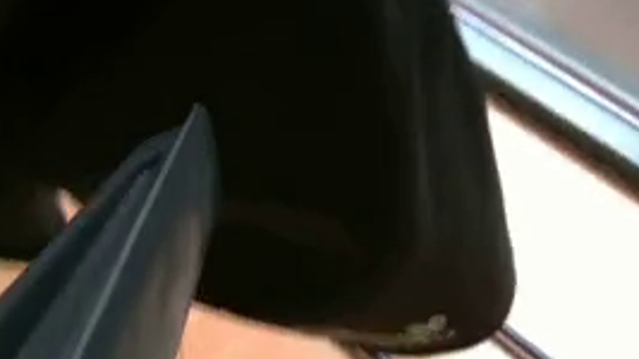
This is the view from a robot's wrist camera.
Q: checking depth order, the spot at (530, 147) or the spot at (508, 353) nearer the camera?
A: spot at (508, 353)
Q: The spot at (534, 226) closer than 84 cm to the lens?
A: No
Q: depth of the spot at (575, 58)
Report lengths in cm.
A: 140
